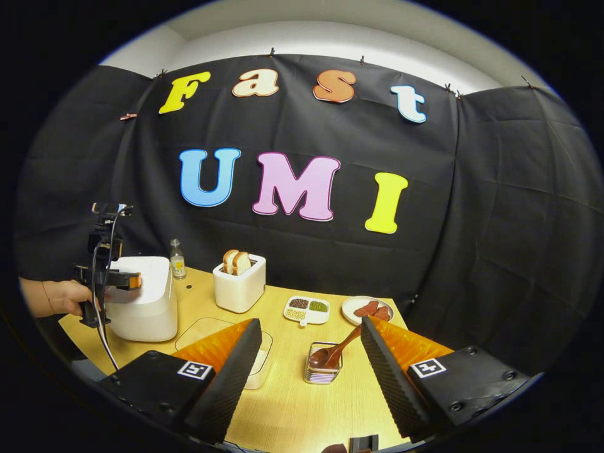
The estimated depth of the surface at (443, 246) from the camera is 79.6 centimetres.
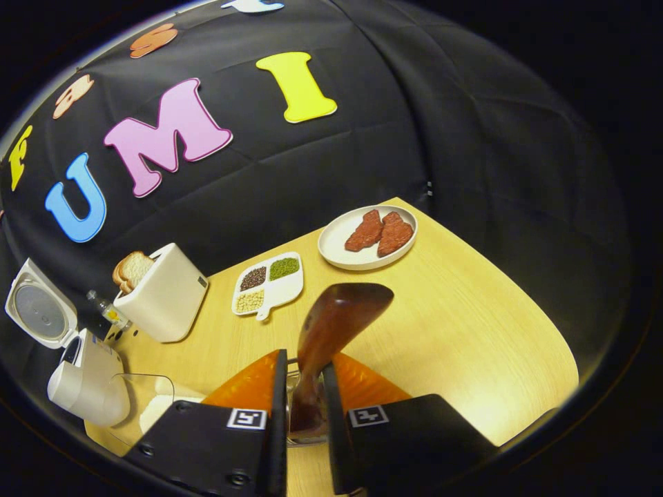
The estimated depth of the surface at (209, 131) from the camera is 43.8 centimetres.
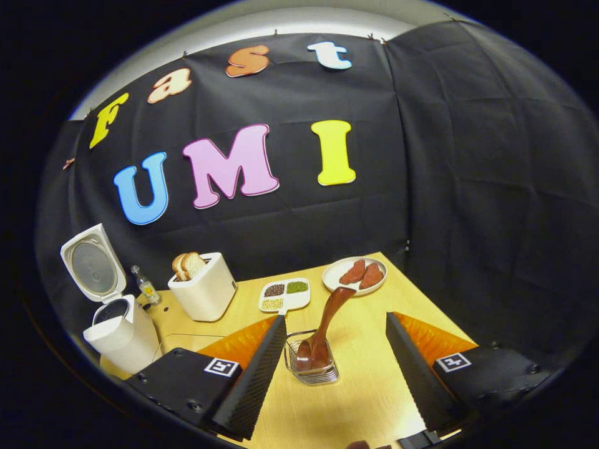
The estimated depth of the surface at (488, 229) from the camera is 45.2 centimetres.
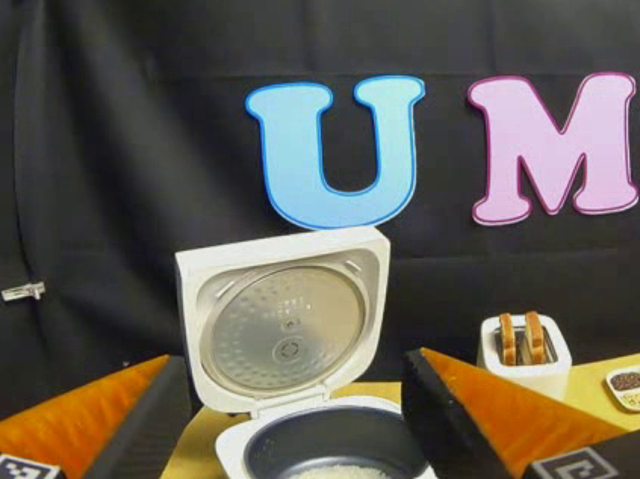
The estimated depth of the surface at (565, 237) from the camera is 84.1 centimetres.
